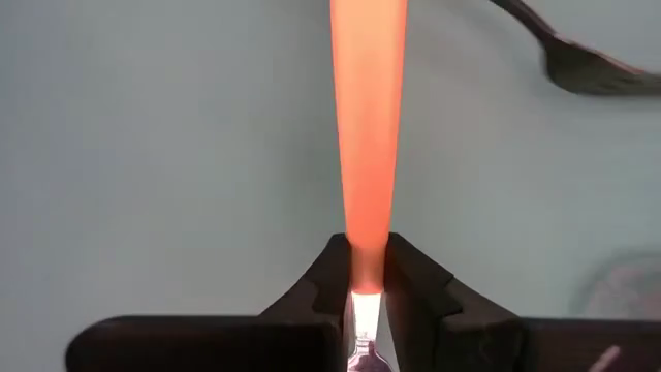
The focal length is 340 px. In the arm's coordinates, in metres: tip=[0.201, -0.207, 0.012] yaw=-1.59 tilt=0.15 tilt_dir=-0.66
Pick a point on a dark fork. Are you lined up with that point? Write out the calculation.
Dark fork: at (584, 71)
Where the gripper would land: (364, 247)
Offset right in the image ≈ 0.087 m
Offset up in the image ≈ 0.058 m
Image right, in the arm's axes = (cos(yaw), sin(yaw)) = (cos(-1.59), sin(-1.59)) = (-0.019, -1.000)
Image up, in the arm's axes = (-sin(yaw), cos(yaw)) = (1.000, -0.019)
Move = offset right * image right + offset up * image up = 0.087 * (-0.019, -1.000) + 0.058 * (1.000, -0.019) = (0.056, -0.088) m
New position = tip + move = (0.201, -0.207) + (0.056, -0.088) = (0.257, -0.295) m
Length of the move = sqrt(0.056^2 + (-0.088)^2) = 0.104 m
Lined up (within 0.02 m)? 0.104 >= 0.02, so no
